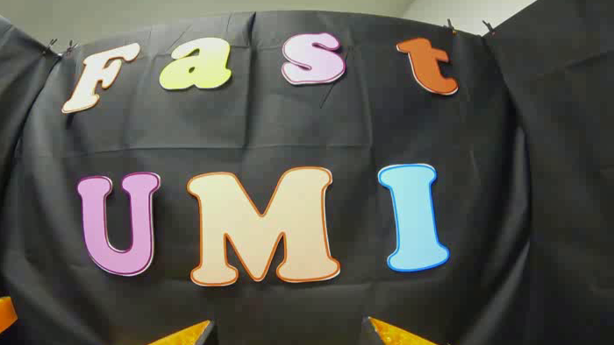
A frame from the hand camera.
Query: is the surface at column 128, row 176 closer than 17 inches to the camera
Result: Nope
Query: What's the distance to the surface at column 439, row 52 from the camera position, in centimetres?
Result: 89 centimetres
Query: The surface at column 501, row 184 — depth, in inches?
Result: 28 inches
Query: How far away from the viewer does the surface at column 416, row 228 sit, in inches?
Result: 27 inches
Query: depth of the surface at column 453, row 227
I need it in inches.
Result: 27 inches
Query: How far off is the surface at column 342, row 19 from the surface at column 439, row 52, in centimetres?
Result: 39 centimetres
